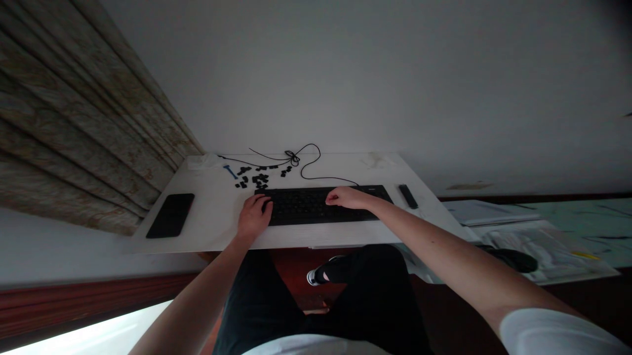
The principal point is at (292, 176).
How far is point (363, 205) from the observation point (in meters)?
0.337

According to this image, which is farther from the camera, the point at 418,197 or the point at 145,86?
the point at 418,197

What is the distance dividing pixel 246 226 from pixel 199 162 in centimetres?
38.5

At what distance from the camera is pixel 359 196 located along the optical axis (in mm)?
357

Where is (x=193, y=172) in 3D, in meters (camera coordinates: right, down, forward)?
(-0.343, -0.019, 0.534)

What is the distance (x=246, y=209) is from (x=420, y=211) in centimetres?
50.2

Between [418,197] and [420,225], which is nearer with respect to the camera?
[420,225]

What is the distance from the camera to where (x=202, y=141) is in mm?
589

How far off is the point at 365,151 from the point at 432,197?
12.19 inches

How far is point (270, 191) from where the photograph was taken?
19.07 inches

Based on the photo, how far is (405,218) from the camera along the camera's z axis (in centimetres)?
29.1

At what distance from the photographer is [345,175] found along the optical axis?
0.556 m

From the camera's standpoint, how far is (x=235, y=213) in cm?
44.9

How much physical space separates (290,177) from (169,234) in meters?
0.398

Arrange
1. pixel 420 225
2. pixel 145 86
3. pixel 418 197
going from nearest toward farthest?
pixel 420 225 < pixel 145 86 < pixel 418 197

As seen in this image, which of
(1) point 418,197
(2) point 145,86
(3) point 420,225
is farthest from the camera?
(1) point 418,197

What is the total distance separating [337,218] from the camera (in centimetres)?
42.6

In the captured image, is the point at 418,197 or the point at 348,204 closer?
the point at 348,204

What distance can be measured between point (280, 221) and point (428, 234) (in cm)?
30.5

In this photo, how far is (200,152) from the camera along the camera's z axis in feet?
1.921

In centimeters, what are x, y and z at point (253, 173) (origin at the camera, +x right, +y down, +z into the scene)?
(-13.9, -1.6, 55.8)

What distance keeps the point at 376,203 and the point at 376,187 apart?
0.194 metres

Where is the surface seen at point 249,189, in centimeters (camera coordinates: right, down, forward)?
(-14.1, 5.7, 50.7)
